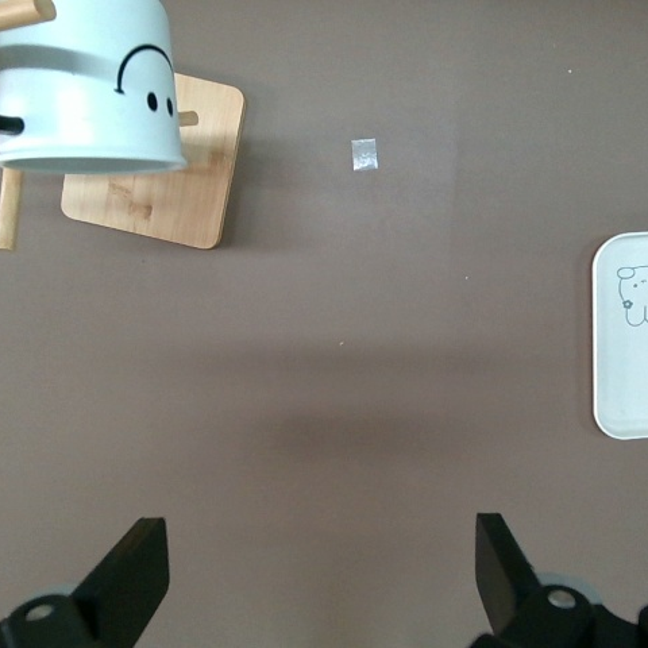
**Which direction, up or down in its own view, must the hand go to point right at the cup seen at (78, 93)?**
up

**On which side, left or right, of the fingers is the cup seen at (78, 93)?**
left

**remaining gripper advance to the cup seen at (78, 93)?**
8.9 cm

